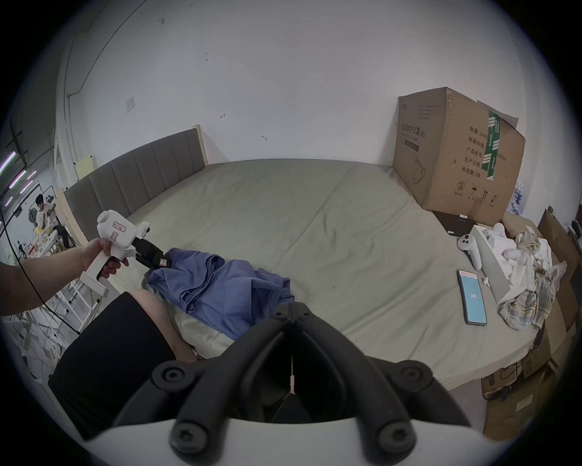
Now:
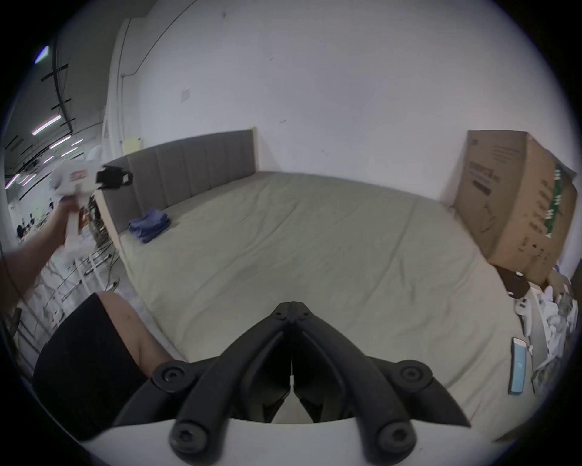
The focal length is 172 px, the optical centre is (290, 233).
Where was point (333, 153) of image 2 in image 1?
[272, 136]
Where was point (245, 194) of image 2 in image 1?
[195, 188]
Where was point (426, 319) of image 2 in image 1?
[346, 257]
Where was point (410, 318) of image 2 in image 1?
[330, 257]
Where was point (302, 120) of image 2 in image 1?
[240, 112]
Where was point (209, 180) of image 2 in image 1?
[163, 183]
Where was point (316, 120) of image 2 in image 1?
[253, 109]
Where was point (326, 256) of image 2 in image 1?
[260, 223]
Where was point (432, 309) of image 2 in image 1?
[353, 249]
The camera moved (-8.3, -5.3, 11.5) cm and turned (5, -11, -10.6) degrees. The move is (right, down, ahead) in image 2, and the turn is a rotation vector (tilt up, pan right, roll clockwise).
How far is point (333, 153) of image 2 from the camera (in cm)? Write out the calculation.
Match in image 1: (272, 136)
Lens distortion: too large to triangulate
Depth ≈ 107.5 cm
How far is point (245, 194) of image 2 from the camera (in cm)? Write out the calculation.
Match in image 1: (195, 188)
Lens distortion: too large to triangulate
Depth ≈ 87.1 cm
